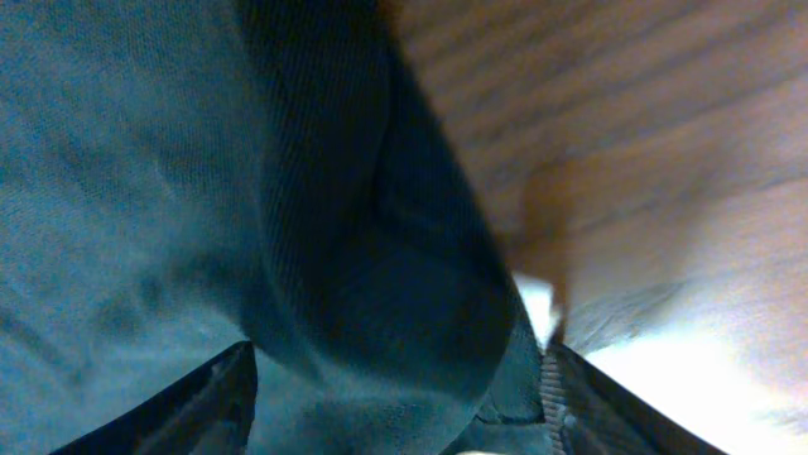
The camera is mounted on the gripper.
How does the arm need to move the fingertips, in the gripper frame, to reach the garment at pixel [236, 201]? Answer: Head 37 millimeters to the left, 37 millimeters up and 15 millimeters forward.
